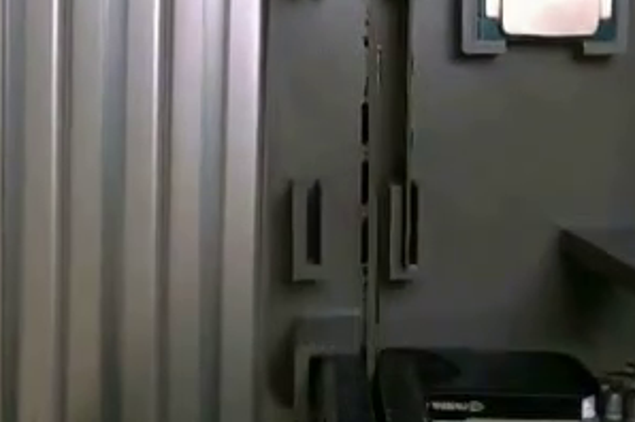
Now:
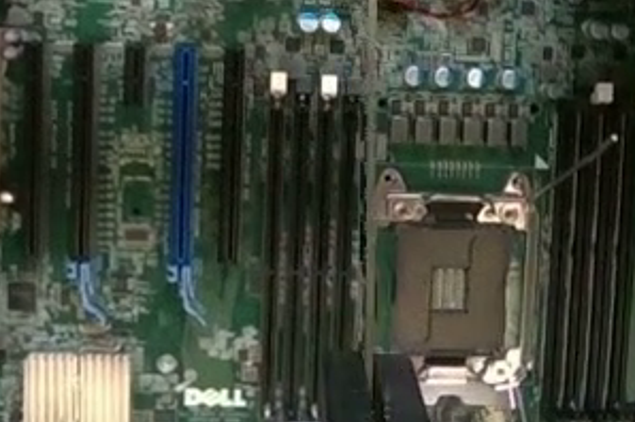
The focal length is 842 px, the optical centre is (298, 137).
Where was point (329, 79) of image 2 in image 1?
out of view
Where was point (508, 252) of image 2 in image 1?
out of view
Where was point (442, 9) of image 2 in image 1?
out of view
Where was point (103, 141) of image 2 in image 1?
out of view
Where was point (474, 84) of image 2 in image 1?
out of view
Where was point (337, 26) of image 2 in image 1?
out of view
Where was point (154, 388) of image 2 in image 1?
out of view
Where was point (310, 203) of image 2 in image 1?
out of view
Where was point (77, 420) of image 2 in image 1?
out of view
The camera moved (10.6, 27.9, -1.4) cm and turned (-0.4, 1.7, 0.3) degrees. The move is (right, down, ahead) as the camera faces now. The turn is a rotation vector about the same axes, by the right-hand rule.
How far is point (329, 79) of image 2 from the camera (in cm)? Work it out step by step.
Match in image 1: out of view, so can't triangulate
Depth by eye ≈ 33.8 cm
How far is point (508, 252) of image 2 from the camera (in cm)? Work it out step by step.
Match in image 1: out of view, so can't triangulate
Depth by eye ≈ 36.3 cm
